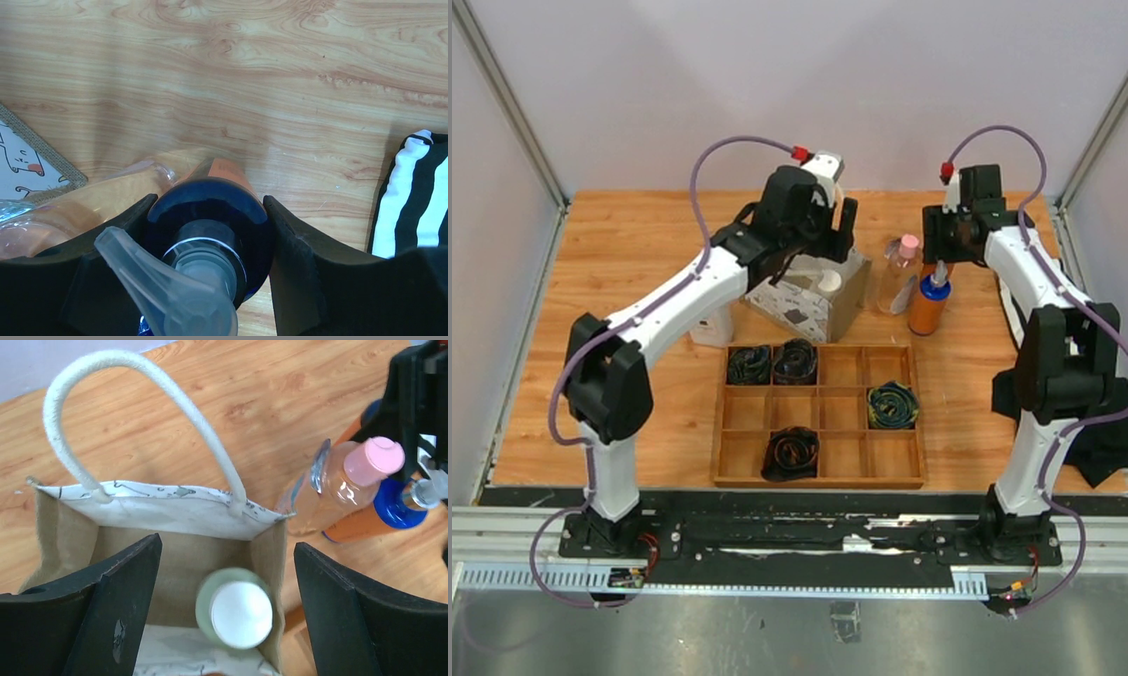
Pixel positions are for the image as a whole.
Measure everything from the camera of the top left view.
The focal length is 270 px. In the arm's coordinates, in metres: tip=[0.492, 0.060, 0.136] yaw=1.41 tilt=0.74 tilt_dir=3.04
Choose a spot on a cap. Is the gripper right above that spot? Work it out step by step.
Cap: at (202, 299)
Spot straight below the gripper: (210, 201)
Error right in the image ≈ 0.005 m, after correcting for the viewing angle (in raw pixels, the point is left of the landing spot)
Error up in the image ≈ -0.005 m
Image right, in the arm's axes = (cos(yaw), sin(yaw)) = (cos(1.41), sin(1.41)) = (0.160, 0.987)
Image up, in the arm's axes = (-sin(yaw), cos(yaw)) = (-0.987, 0.160)
Move = error right * image right + error up * image up = 0.005 * (0.160, 0.987) + (-0.005) * (-0.987, 0.160) = (0.006, 0.004) m
Target = tip + move = (0.492, 0.060) + (0.006, 0.004) = (0.498, 0.064) m
Distance to move = sqrt(0.006^2 + 0.004^2) = 0.007 m
Lined up (within 0.02 m)? 0.007 < 0.02, so yes
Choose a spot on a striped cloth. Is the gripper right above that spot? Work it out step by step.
Striped cloth: at (412, 203)
Spot straight below the gripper: (210, 201)
Error right in the image ≈ 0.169 m
Error up in the image ≈ -0.024 m
Image right, in the arm's axes = (cos(yaw), sin(yaw)) = (cos(1.41), sin(1.41)) = (0.160, 0.987)
Image up, in the arm's axes = (-sin(yaw), cos(yaw)) = (-0.987, 0.160)
Move = error right * image right + error up * image up = 0.169 * (0.160, 0.987) + (-0.024) * (-0.987, 0.160) = (0.051, 0.163) m
Target = tip + move = (0.492, 0.060) + (0.051, 0.163) = (0.543, 0.223) m
Distance to move = sqrt(0.051^2 + 0.163^2) = 0.171 m
Lined up (within 0.02 m)? 0.171 >= 0.02, so no
